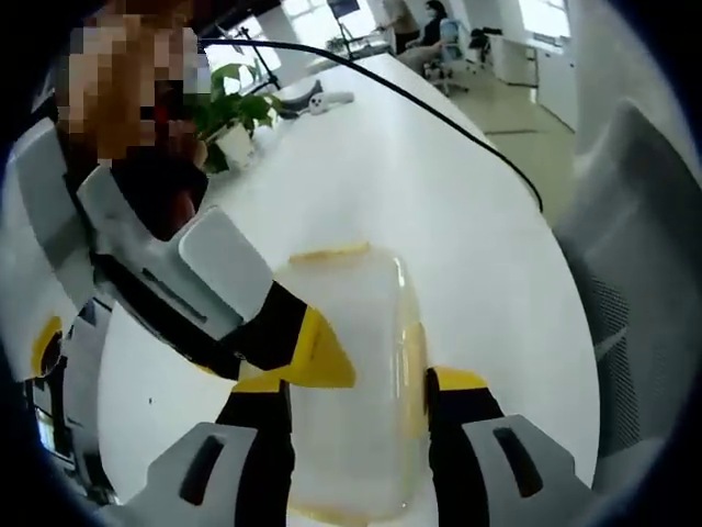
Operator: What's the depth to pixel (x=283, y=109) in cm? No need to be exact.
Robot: 56 centimetres
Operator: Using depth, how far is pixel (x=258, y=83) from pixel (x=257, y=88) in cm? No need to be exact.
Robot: 8 centimetres
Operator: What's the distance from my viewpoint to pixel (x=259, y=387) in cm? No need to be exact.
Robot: 8 centimetres
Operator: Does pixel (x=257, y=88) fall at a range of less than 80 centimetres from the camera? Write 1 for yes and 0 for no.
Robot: 0
